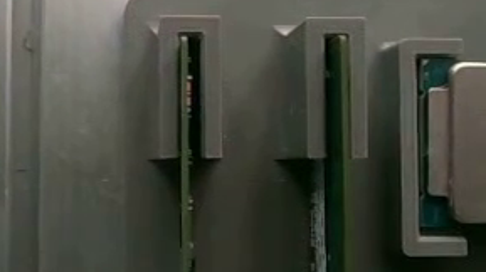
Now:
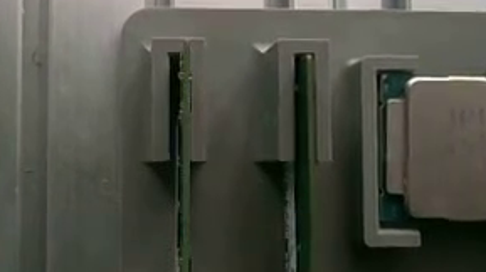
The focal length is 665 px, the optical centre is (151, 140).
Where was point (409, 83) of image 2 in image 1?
[454, 69]
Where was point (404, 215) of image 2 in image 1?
[448, 220]
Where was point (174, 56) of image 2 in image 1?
[186, 35]
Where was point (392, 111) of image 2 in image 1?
[434, 101]
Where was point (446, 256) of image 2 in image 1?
out of view
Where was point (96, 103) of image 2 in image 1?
[96, 93]
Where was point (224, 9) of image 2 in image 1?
out of view
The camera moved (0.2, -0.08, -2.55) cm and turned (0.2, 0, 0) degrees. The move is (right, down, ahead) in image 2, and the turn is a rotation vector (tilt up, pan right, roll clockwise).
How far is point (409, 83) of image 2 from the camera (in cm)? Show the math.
In image 1: (454, 69)
Lens distortion: small
Without the rotation = (454, 69) rotated by (-0.2, 0, 0) degrees = (454, 71)
Disparity in x = 454 − 409 = 45 px
Pixels from centre = 454 − 151 = 303 px
Depth = (focal length × move right − pixels from centre × move ahead) ÷ disparity = (665 × 0.2 − 303 × (-2.55)) ÷ 45 = (133 − (-772.65)) ÷ 45 = 905.65 ÷ 45 = 20.1 cm
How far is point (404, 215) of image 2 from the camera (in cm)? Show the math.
In image 1: (448, 220)
Lens distortion: small
Without the rotation = (448, 220) rotated by (-0.2, 0, 0) degrees = (448, 222)
Disparity in x = 448 − 404 = 44 px
Pixels from centre = 448 − 151 = 297 px
Depth = (focal length × move right − pixels from centre × move ahead) ÷ disparity = (665 × 0.2 − 297 × (-2.55)) ÷ 44 = (133 − (-757.35)) ÷ 44 = 890.35 ÷ 44 = 20.2 cm
